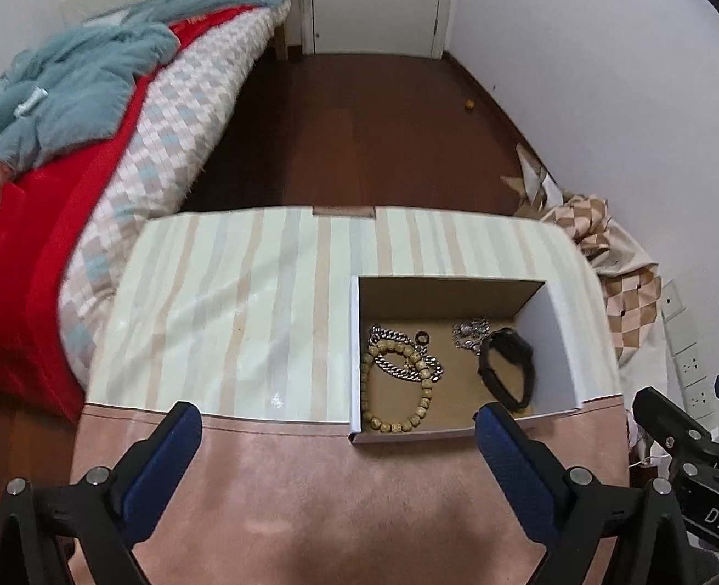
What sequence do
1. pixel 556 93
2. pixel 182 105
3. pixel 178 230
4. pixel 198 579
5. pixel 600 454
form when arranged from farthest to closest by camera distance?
pixel 556 93 > pixel 182 105 > pixel 178 230 > pixel 600 454 > pixel 198 579

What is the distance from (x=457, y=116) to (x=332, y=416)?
4.988 ft

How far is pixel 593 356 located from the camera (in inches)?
11.82

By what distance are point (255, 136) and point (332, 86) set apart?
55.8 cm

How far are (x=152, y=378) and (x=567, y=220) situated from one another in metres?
0.798

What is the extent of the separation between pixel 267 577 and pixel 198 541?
0.062 m

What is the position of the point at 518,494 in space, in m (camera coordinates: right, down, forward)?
(0.046, 0.056, 0.075)

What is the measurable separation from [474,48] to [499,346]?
1872 mm

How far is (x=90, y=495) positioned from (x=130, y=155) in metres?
0.526

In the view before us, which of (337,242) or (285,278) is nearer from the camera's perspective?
(285,278)

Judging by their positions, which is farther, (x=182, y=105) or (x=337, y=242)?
(x=182, y=105)

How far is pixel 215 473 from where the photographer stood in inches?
8.90

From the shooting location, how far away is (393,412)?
0.265 metres

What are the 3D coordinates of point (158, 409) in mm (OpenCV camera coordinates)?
(-179, 104, 248)

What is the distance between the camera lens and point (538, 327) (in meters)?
0.271

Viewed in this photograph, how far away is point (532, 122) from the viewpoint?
1113 millimetres

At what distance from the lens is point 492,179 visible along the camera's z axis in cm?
113.5

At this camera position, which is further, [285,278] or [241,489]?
[285,278]

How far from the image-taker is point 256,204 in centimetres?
99.1

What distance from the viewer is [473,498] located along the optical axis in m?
0.229

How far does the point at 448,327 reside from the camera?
0.309m

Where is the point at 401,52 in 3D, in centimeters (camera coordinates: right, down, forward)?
(30.0, -158.0, 180.0)

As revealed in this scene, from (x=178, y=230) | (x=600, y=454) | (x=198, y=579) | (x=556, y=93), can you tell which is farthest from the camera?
(x=556, y=93)
